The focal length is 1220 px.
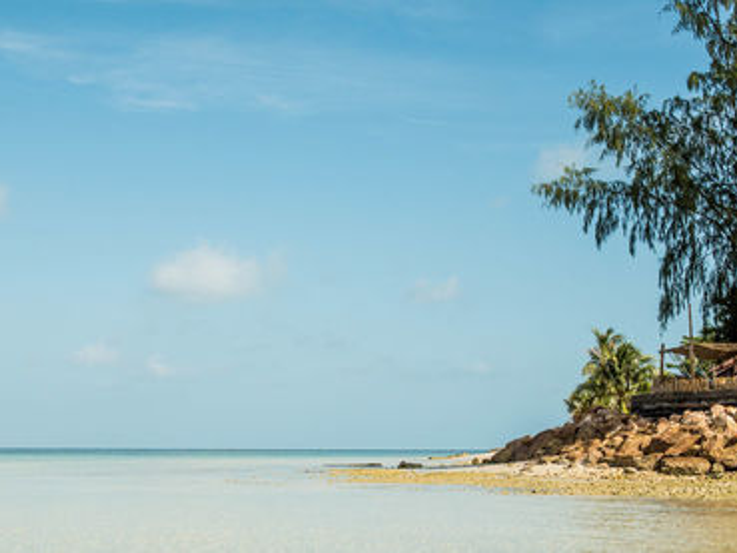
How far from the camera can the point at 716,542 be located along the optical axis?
15.9 metres

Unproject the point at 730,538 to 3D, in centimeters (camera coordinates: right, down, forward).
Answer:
(484, 350, 1640)

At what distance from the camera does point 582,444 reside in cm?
3799

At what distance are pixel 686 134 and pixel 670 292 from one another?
5.38 m

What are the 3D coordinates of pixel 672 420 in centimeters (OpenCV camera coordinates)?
(912, 432, 3679)

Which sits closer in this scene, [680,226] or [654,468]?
[654,468]

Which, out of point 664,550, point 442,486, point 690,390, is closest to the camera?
point 664,550

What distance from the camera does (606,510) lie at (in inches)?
843

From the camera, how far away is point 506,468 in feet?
129

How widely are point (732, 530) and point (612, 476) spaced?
1405cm

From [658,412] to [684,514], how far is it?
19752mm

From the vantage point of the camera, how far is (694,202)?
134ft

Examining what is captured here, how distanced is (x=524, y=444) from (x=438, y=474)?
538 cm

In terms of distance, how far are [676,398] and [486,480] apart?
8628 millimetres

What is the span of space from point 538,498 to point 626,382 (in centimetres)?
3764

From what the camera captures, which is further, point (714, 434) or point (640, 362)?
point (640, 362)

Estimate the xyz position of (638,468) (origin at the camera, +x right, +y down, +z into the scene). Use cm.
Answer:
(725, 515, 3291)

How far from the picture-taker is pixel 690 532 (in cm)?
1730

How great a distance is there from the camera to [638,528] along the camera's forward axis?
707 inches

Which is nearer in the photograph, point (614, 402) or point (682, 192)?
point (682, 192)

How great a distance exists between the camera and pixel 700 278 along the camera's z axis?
41667 millimetres

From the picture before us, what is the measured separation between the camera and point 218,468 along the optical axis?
203ft

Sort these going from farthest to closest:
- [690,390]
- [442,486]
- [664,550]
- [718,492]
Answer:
[690,390]
[442,486]
[718,492]
[664,550]
